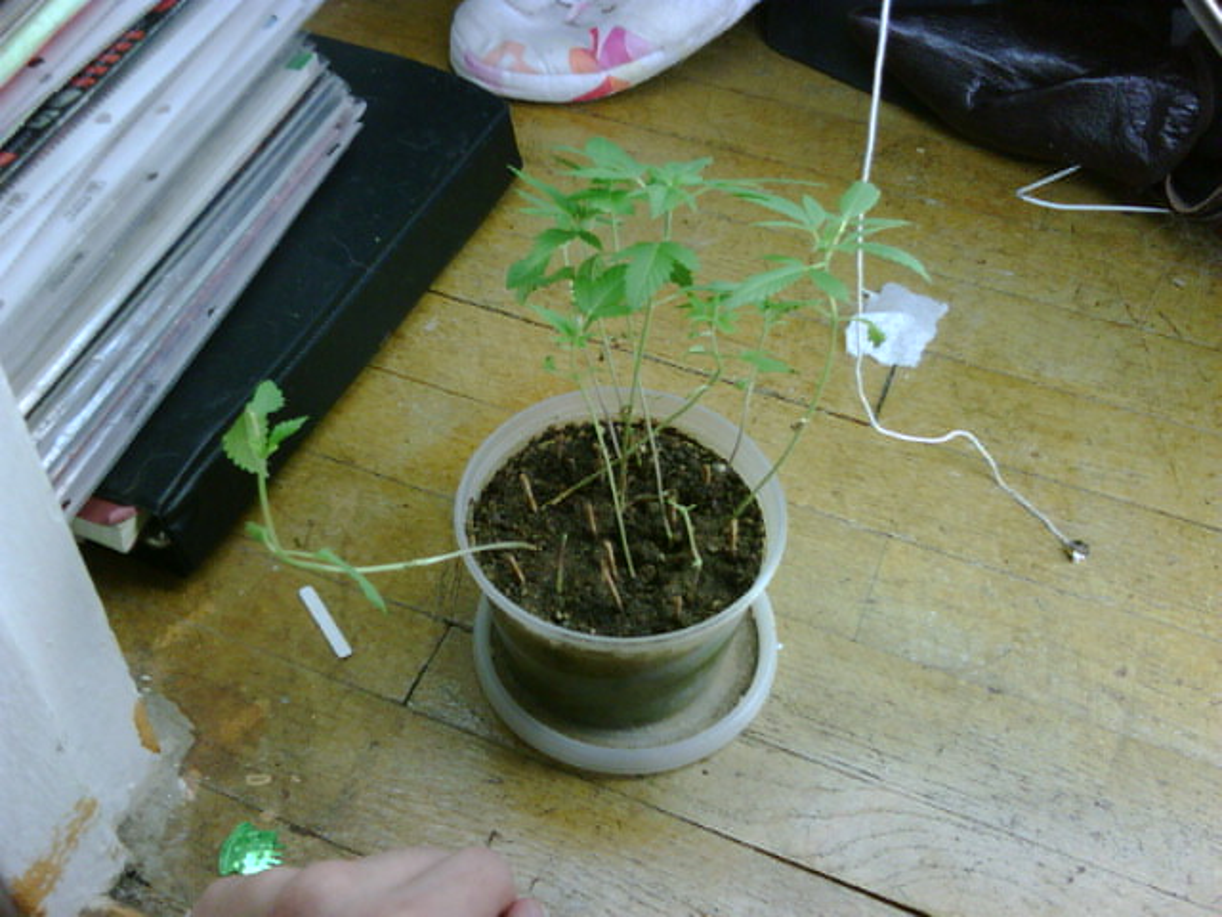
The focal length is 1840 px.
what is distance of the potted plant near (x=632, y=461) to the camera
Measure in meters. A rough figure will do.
0.68 m
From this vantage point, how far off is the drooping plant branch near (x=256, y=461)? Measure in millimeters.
573 mm
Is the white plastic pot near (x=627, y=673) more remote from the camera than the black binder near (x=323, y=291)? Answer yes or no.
no
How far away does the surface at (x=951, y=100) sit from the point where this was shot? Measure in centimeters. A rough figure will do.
90 cm
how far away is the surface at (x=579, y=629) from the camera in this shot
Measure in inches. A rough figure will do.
25 in
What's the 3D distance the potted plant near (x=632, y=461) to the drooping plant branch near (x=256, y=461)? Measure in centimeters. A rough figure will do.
16 cm
